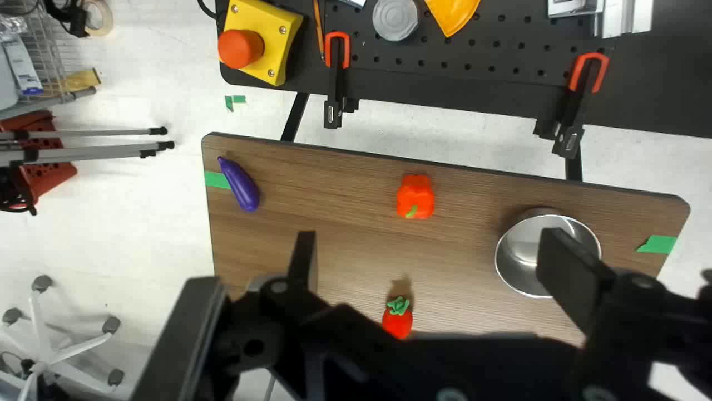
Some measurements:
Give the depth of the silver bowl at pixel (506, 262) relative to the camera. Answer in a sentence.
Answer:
The silver bowl at pixel (506, 262) sits 22.0 inches from the camera.
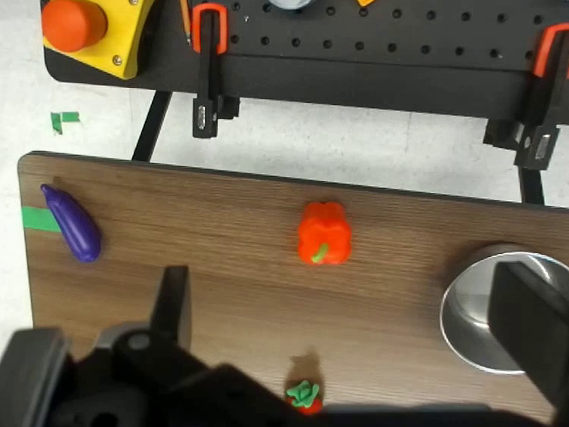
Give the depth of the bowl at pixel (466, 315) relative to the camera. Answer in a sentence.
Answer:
The bowl at pixel (466, 315) sits 21.7 inches from the camera.
